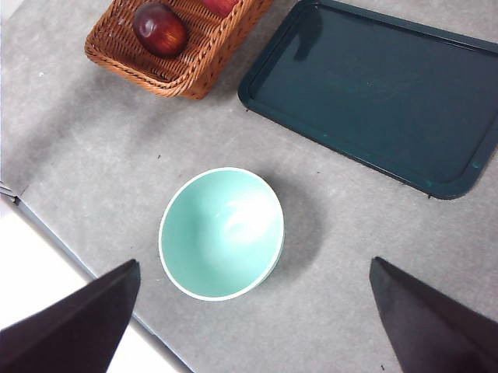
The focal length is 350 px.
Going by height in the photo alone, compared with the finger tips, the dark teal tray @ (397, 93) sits higher.
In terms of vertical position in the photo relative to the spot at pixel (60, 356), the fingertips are further up.
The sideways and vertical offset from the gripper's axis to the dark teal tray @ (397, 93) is 5.7 in to the right and 1.2 in up.
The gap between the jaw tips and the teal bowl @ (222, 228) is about 9.8 in.
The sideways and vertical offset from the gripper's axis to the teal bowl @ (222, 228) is 1.4 in to the left and 4.1 in down.
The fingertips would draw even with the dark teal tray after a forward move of 10.3 in.
